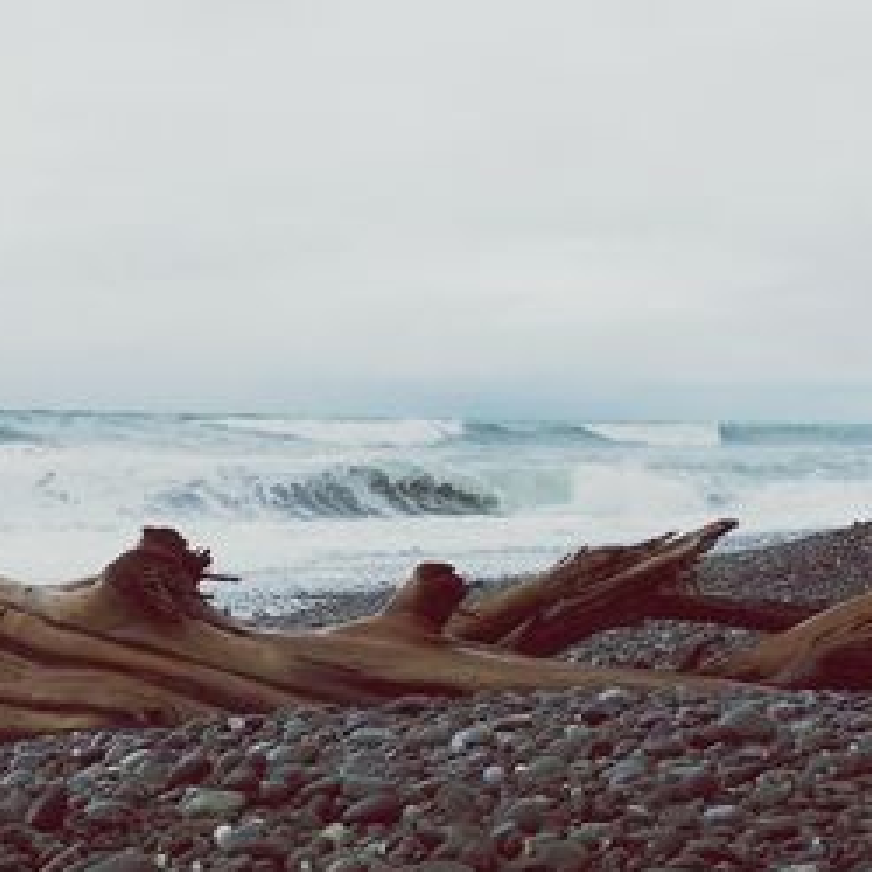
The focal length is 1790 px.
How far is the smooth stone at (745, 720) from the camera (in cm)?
420.9
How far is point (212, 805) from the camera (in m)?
3.696
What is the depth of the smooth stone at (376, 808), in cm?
356.9
